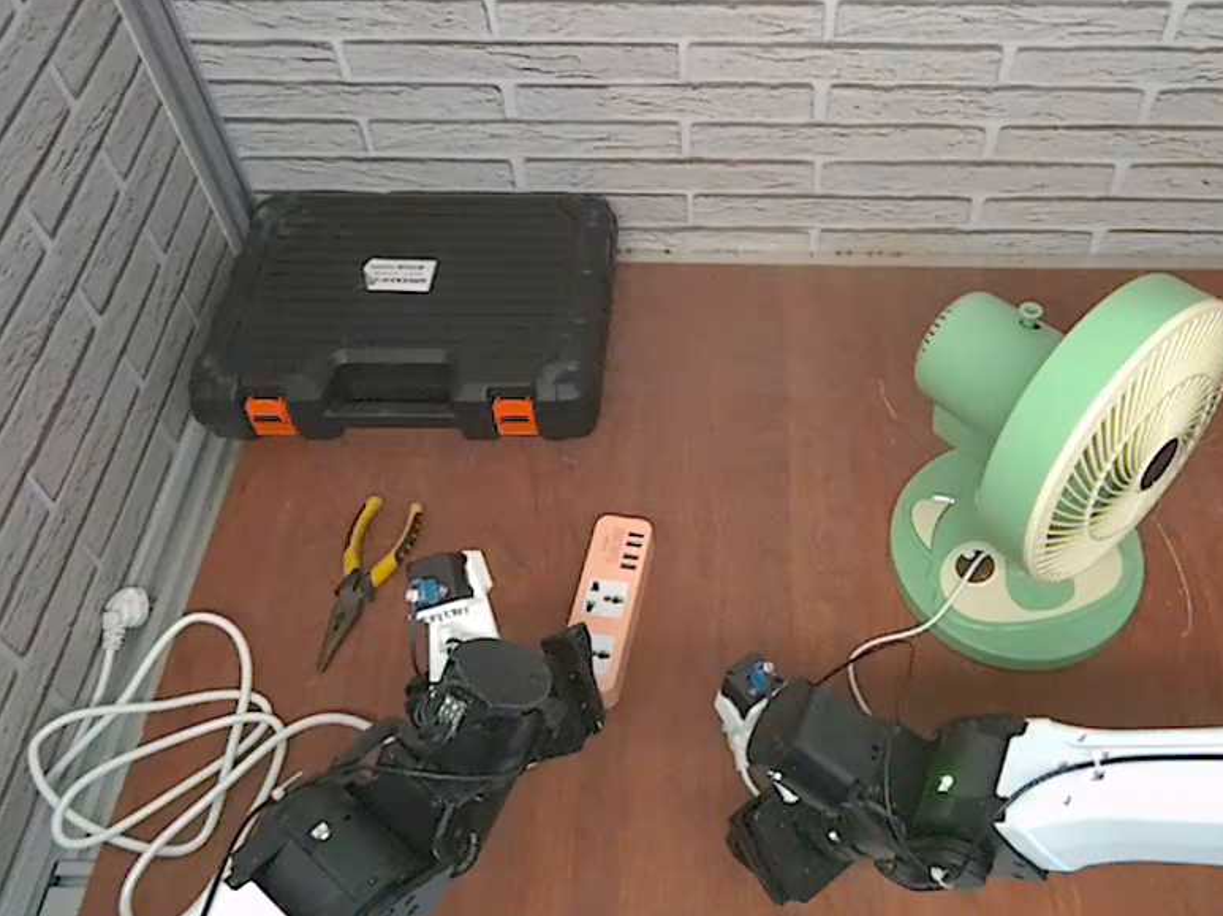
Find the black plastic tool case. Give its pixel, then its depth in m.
(363, 307), 1.095 m
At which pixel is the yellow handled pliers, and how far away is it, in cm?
(347, 605), 96.2 cm
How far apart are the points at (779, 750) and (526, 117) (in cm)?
71.4
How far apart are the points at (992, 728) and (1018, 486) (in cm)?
17.1
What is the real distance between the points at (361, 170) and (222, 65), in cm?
16.3
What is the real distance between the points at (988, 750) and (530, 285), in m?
0.66
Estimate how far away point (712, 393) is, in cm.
111.7
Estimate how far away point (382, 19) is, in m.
1.05
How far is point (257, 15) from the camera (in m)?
1.04
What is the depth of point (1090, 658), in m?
0.94
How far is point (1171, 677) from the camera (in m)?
0.94
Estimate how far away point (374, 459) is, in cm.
106.6
